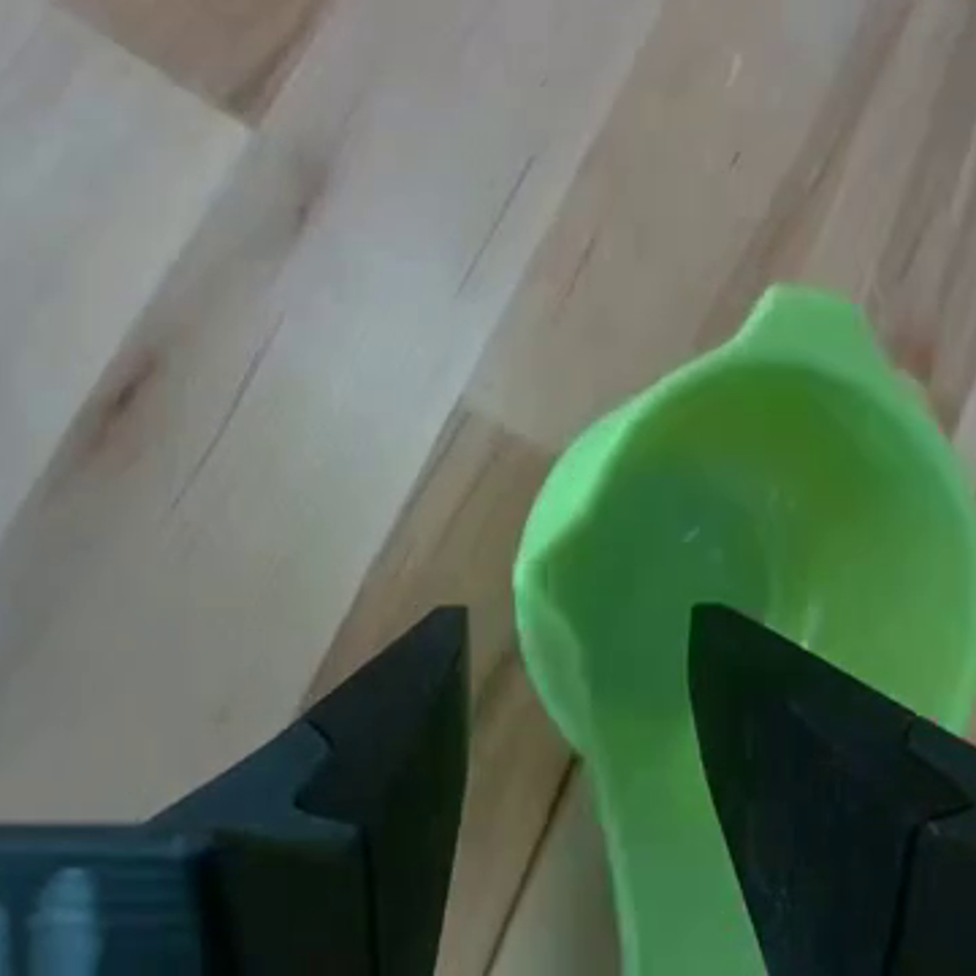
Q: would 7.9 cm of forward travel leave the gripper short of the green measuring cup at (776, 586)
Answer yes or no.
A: No.
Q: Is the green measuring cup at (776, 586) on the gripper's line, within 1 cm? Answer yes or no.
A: No.
